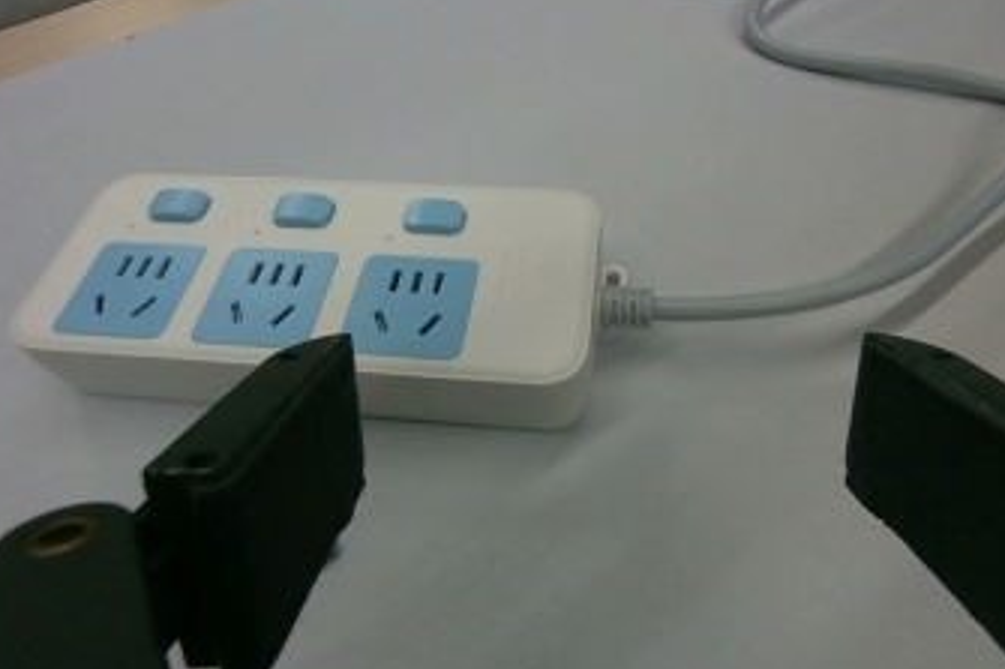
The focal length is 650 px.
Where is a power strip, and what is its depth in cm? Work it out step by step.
Location: (211, 268)
Edges: (47, 271), (594, 313)
Span in pixels = √((594 - 47)² + (313 - 271)²) = 549 px
Physical span ≈ 16.6 cm
Distance = focal length · physical span / span in pixels = 650 · 16.6 / 549 = 19.7 cm
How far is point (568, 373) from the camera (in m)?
0.171
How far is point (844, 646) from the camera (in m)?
0.156
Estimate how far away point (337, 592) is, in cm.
16.8
